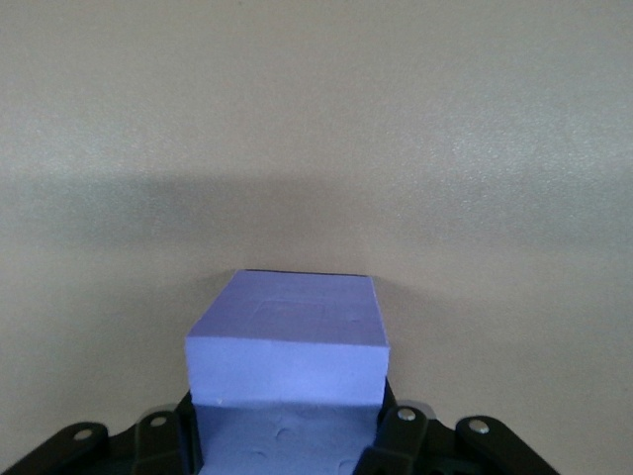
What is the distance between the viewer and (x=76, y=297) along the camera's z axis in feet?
0.587

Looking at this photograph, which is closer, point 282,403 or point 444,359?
point 282,403

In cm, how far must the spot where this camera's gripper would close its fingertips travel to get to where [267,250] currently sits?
5.6

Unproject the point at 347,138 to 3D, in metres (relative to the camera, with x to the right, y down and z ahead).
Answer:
(0.012, -0.043, 0.162)

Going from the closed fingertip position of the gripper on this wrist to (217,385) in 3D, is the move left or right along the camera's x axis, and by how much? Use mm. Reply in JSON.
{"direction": "left", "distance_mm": 20}

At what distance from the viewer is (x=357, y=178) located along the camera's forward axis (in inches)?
6.46

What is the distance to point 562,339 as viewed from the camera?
17.0 cm

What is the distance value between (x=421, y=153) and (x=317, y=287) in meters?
0.071

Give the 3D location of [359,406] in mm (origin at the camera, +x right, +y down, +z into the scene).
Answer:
(12, 50, 114)

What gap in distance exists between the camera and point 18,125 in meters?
0.168

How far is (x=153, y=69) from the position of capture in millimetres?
161

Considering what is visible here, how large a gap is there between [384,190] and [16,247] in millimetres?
171

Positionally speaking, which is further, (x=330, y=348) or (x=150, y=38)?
(x=150, y=38)

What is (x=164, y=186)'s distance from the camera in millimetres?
169

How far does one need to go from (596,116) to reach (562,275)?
0.222 feet

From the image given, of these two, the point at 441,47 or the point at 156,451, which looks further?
the point at 441,47

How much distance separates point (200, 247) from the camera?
17.2cm

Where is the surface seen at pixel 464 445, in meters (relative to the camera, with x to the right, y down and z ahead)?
(0.039, 0.055, 0.102)

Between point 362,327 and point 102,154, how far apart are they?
136mm

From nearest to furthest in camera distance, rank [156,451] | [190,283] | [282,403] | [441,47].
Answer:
1. [156,451]
2. [282,403]
3. [441,47]
4. [190,283]

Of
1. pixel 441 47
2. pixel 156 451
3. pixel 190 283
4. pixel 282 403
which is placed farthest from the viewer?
pixel 190 283

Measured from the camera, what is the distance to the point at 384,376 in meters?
0.112

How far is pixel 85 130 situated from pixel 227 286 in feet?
0.314

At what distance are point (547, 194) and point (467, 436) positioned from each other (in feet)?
0.360

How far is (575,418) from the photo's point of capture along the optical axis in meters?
0.176

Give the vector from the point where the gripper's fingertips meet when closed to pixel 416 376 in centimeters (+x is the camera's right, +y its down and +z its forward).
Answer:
(5.6, 0.4, 1.2)

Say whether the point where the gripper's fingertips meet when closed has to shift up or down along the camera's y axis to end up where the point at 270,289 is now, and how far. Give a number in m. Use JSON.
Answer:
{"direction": "up", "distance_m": 0.040}
